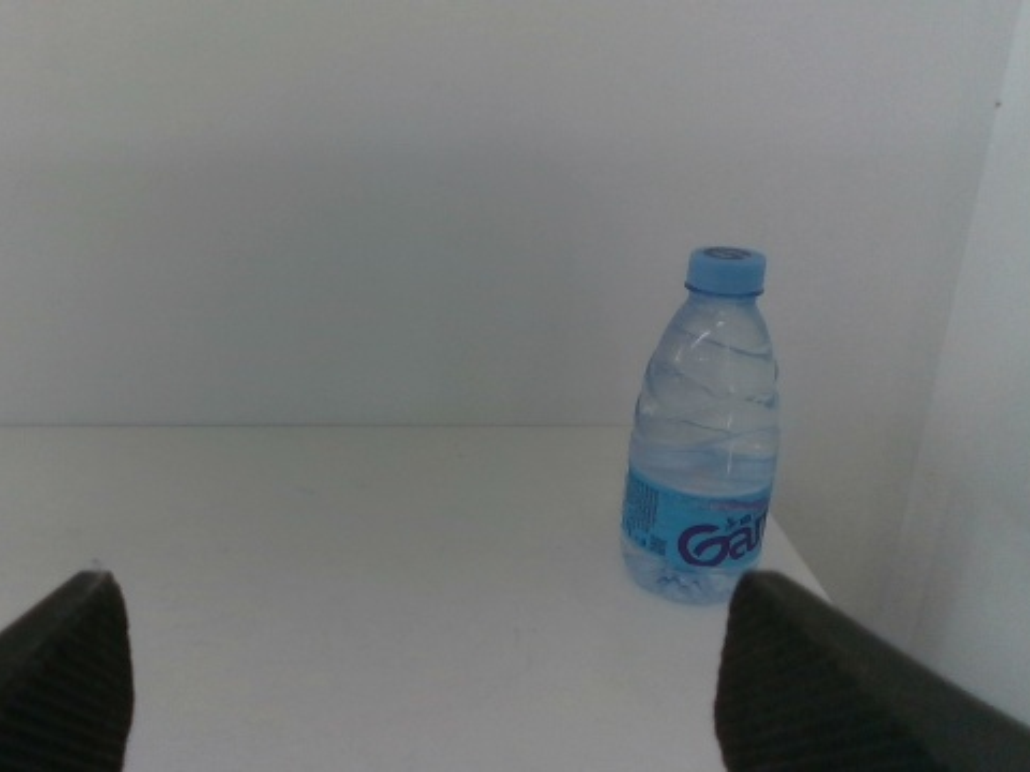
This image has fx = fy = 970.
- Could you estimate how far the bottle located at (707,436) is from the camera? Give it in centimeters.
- It's about 43.7 cm away.
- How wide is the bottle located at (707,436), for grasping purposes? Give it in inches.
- About 2.5 in.
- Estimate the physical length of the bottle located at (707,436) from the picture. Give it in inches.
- 6.5 in, roughly.
